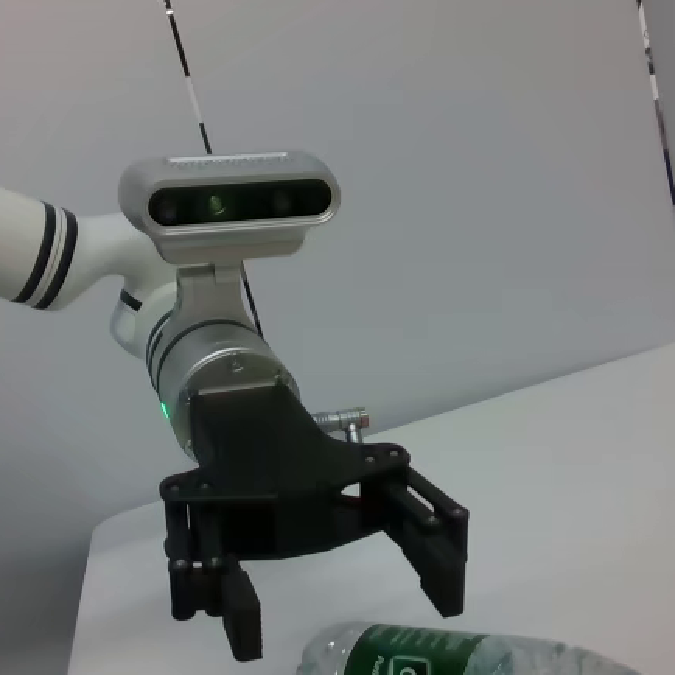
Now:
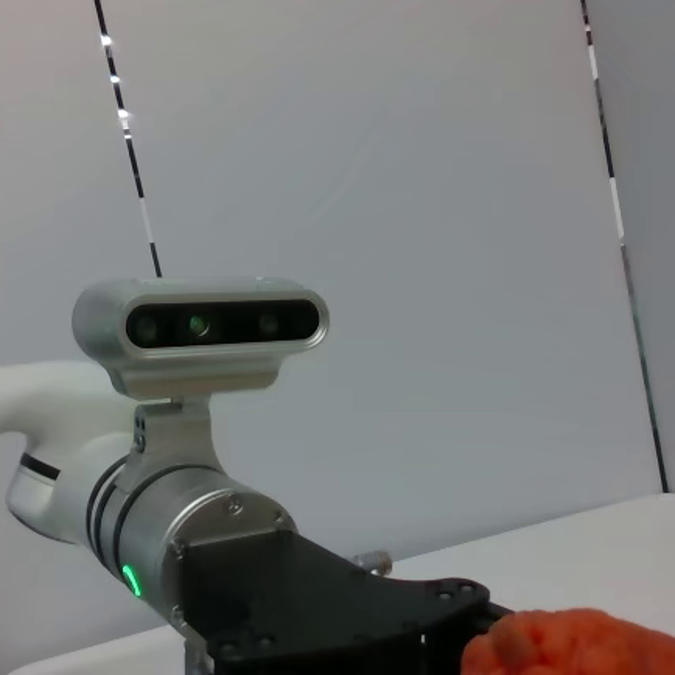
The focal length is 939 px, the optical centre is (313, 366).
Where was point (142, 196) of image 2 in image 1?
[188, 75]
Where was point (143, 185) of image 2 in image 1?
[188, 64]
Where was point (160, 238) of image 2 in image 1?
[209, 115]
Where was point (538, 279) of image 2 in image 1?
[574, 135]
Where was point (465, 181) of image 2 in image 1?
[501, 40]
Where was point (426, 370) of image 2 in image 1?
[466, 231]
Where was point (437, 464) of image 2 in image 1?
[478, 319]
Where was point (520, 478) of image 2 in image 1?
[557, 329]
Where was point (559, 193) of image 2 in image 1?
[593, 47]
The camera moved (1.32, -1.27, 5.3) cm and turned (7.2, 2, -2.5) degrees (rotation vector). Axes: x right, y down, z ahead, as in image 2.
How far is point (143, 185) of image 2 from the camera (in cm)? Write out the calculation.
Match in image 1: (188, 64)
Lens distortion: small
Without the rotation = (188, 64) rotated by (-7.2, -2, 2.5) degrees = (169, 183)
Shift in x = 169 − 143 = 26 px
Pixels from centre = 169 − 313 = -144 px
Depth = (focal length × move right − pixels from centre × move ahead) ÷ shift = (939 × 1.32 − (-144) × 5.3) ÷ 26 = (1239.48 − (-763.2)) ÷ 26 = 2002.68 ÷ 26 = 77.0 cm
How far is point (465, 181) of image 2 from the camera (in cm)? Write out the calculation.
Match in image 1: (501, 40)
Lens distortion: small
Without the rotation = (501, 40) rotated by (-7.2, -2, 2.5) degrees = (472, 176)
Shift in x = 472 − 465 = 7 px, too small to triangulate
Estimated depth ≈ 80.0 cm
